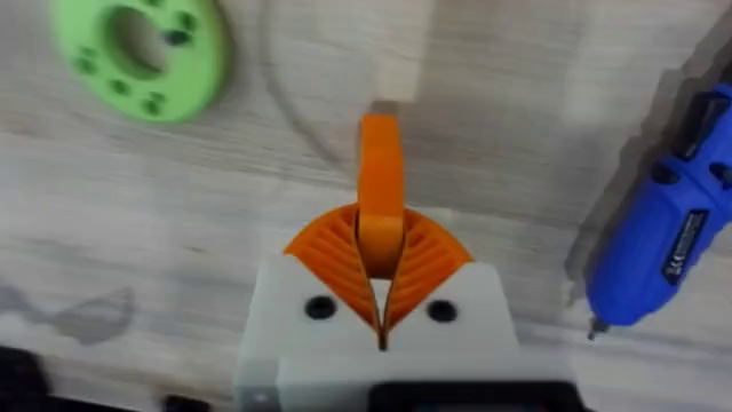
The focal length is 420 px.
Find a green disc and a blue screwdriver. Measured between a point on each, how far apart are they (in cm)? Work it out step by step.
Green disc: pixel (164, 95), depth ≈ 23.5 cm
Blue screwdriver: pixel (679, 211), depth ≈ 22.5 cm
Difference across the image ≈ 28.9 cm
Depth difference = 23.5 - 22.5 = 1.0 cm
Straight-line distance = sqrt(difference across the image^2 + depth difference^2) = sqrt(28.9^2 + 1.0^2) = 28.9 cm
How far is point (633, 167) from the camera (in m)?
0.26
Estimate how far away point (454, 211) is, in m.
0.28
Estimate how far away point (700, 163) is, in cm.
21.5
